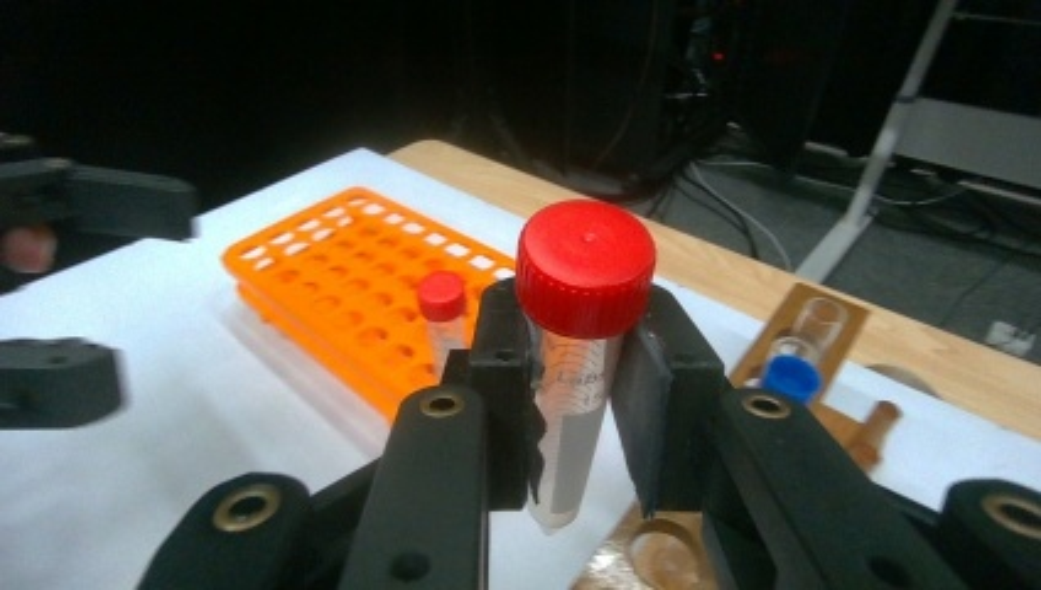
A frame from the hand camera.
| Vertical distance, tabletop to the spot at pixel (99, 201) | 0.155 m |
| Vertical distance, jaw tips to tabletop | 0.179 m |
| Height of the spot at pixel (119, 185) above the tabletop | 0.160 m |
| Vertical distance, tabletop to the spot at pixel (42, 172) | 0.171 m |
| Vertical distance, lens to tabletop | 0.256 m |
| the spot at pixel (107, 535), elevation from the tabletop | 0.000 m |
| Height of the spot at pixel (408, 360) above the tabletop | 0.046 m |
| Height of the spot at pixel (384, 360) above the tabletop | 0.046 m |
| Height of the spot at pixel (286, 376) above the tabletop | 0.000 m |
